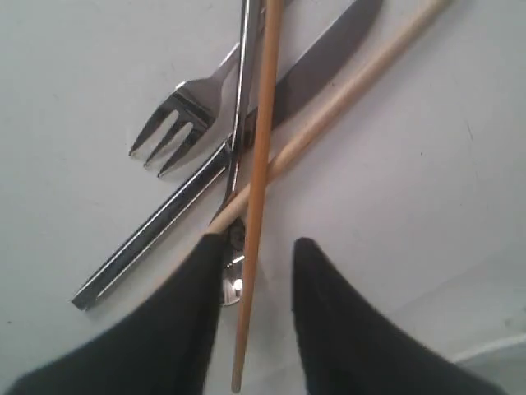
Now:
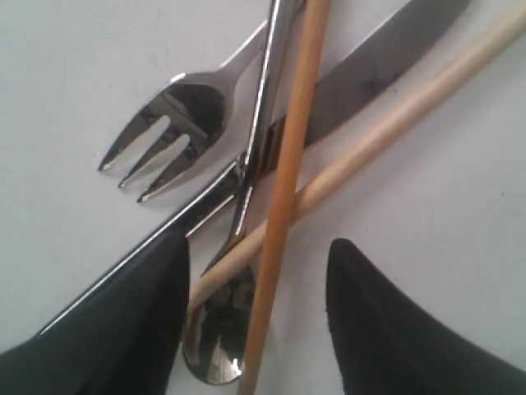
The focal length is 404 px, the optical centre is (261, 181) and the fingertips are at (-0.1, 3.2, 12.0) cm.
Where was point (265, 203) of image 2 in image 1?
[248, 170]
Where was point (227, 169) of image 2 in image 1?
[219, 148]
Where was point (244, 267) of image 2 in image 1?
[237, 218]
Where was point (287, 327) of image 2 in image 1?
[271, 264]
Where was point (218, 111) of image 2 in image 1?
[210, 105]
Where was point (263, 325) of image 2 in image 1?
[252, 266]
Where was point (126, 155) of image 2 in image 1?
[149, 142]
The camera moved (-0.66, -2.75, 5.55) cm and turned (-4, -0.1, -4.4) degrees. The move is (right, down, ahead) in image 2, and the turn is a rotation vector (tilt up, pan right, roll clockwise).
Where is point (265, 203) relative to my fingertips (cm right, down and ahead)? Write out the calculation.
Same point in image 1: (248, 170)
Lens distortion: small
Without the rotation = (248, 170) rotated by (4, 0.1, 4.4) degrees = (251, 141)
Shift in y = 141 − 203 = -62 px
Pixels from centre = 141 − 181 = -40 px
Depth = (focal length × move down − pixels from centre × move ahead) ÷ shift = (404 × (-2.75) − (-40) × 5.55) ÷ (-62) = (-1111 − (-222)) ÷ (-62) = -889 ÷ (-62) = 14.3 cm
Right of the camera = (x − centre x) × depth ÷ focal length = (265 − 261) × 14.3 ÷ 404 = 0.1 cm
Down from the camera = (y − centre y) × depth ÷ focal length = (203 − 181) × 14.3 ÷ 404 = 0.8 cm
From the fingertips = (right, down, depth) − fingertips = (0.1, 0.8, 14.3) − (-0.1, 3.2, 12.0) = (0.2, -2.4, 2.3) cm
Between the fingers? no
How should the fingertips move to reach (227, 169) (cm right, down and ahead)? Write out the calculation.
Same point in image 1: (219, 148)
Lens distortion: small
Without the rotation = (219, 148) rotated by (4, 0.1, 4.4) degrees = (223, 116)
Shift in y = 116 − 169 = -53 px
Pixels from centre = 116 − 181 = -65 px
Depth = (focal length × move down − pixels from centre × move ahead) ÷ shift = (404 × (-2.75) − (-65) × 5.55) ÷ (-53) = (-1111 − (-360.75)) ÷ (-53) = -750.25 ÷ (-53) = 14.2 cm
Right of the camera = (x − centre x) × depth ÷ focal length = (227 − 261) × 14.2 ÷ 404 = -1.2 cm
Down from the camera = (y − centre y) × depth ÷ focal length = (169 − 181) × 14.2 ÷ 404 = -0.4 cm
From the fingertips = (right, down, depth) − fingertips = (-1.2, -0.4, 14.2) − (-0.1, 3.2, 12.0) = (-1.1, -3.6, 2.2) cm
Between the fingers? no
